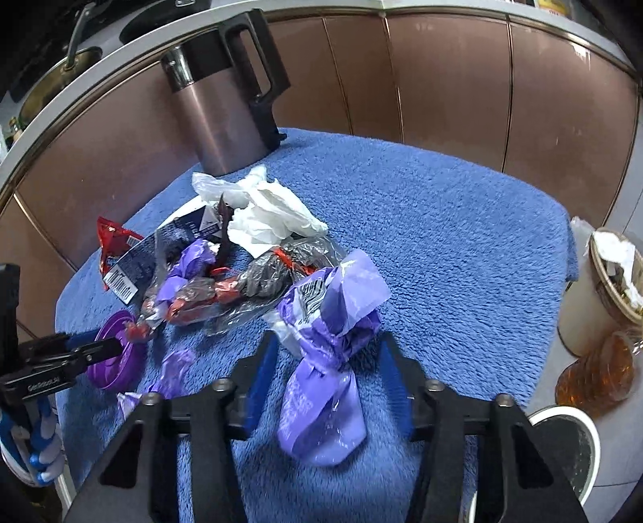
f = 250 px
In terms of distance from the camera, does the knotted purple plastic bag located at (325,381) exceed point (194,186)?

nope

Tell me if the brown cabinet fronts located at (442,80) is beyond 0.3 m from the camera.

yep

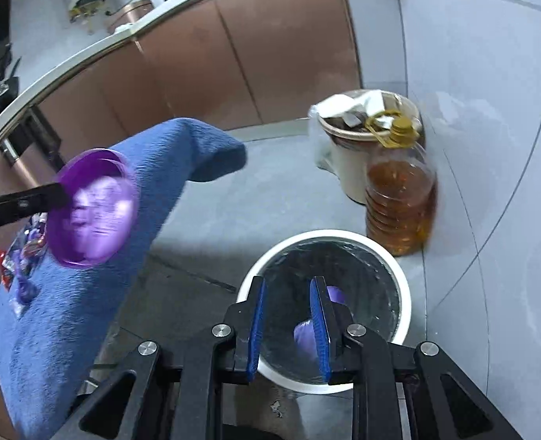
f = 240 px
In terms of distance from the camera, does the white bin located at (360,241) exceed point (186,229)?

nope

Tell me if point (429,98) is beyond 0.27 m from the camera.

yep

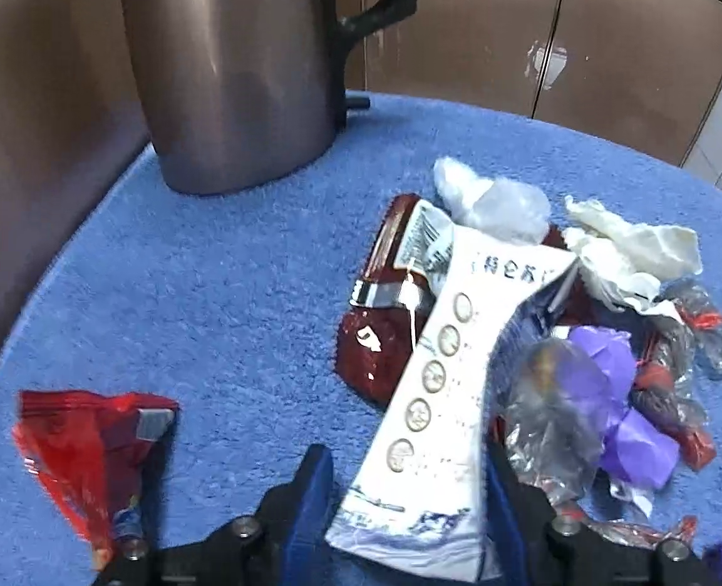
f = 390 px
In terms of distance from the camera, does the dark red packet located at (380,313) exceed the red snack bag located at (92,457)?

yep

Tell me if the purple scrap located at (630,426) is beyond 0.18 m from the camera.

nope

